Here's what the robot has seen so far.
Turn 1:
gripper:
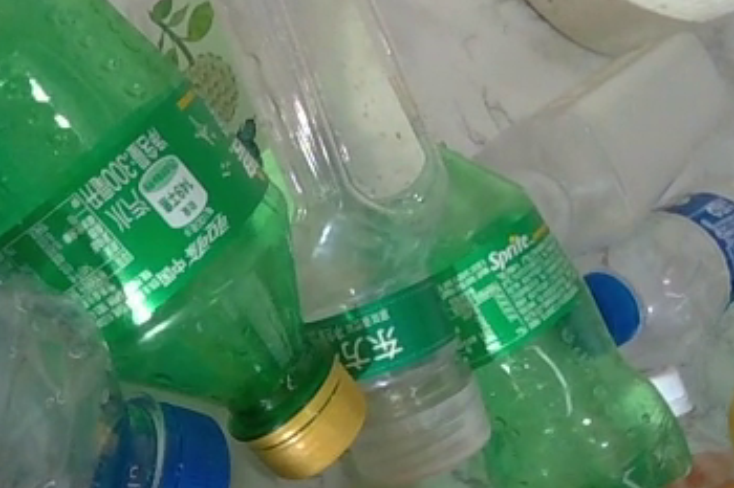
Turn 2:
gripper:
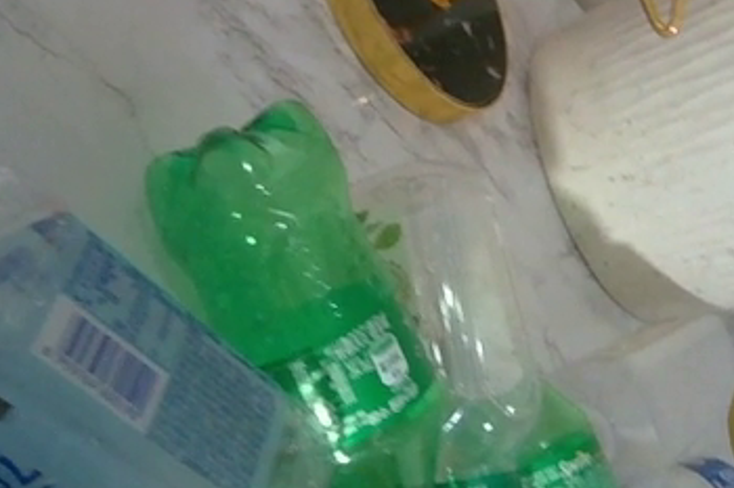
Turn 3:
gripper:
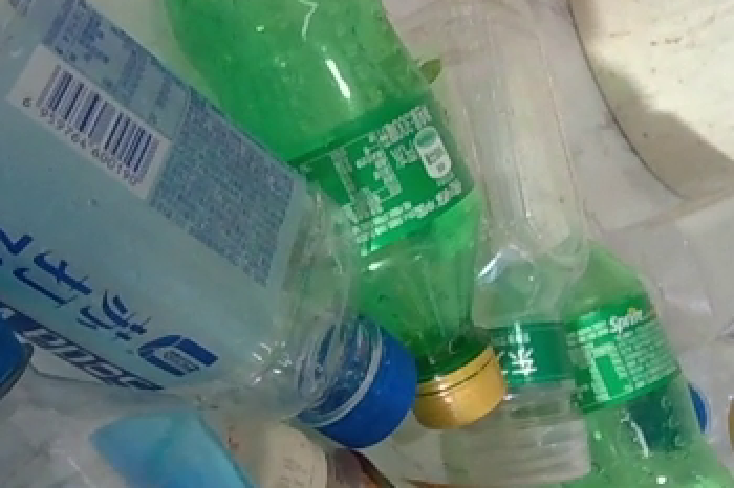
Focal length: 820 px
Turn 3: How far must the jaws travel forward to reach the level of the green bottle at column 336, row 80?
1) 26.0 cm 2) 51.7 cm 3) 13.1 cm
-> 3
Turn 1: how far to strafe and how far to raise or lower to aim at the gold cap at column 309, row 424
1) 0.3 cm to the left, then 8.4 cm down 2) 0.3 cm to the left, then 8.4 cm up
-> 1
